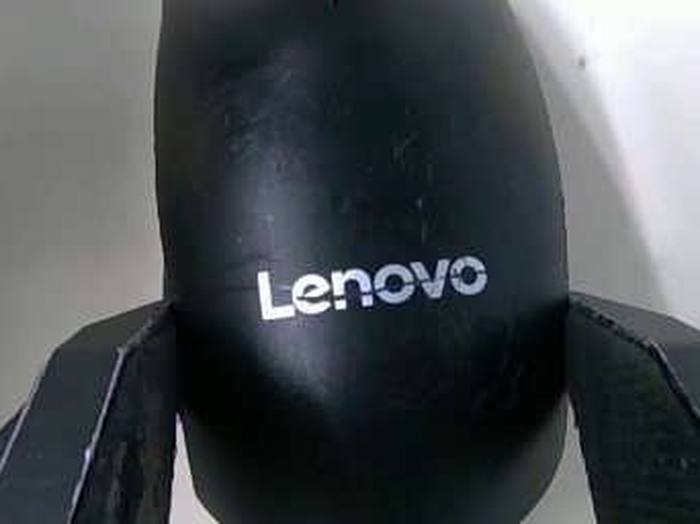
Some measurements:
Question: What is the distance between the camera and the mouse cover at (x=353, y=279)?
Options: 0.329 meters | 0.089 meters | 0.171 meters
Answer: 0.089 meters

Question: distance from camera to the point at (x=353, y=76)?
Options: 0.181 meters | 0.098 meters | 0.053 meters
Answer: 0.098 meters

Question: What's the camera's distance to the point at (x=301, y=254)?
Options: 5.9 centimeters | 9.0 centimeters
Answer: 9.0 centimeters

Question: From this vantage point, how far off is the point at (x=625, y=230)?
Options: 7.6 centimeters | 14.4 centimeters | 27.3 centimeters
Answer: 14.4 centimeters

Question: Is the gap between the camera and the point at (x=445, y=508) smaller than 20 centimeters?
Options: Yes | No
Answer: Yes

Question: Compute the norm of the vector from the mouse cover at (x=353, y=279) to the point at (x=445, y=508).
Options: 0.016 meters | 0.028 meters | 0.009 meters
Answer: 0.028 meters

